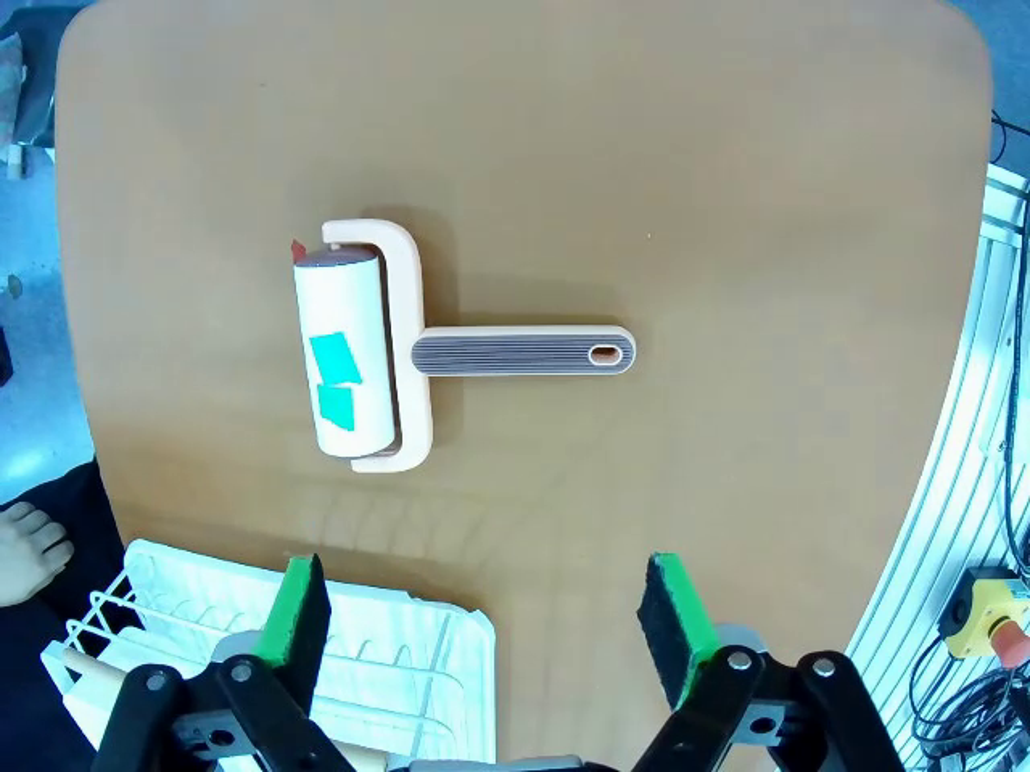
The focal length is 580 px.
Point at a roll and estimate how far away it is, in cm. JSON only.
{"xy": [338, 282], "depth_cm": 26.3}
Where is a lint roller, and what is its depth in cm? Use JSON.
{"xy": [374, 417], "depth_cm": 29.6}
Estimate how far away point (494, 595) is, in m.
0.393
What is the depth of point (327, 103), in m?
0.279
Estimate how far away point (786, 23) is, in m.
0.232
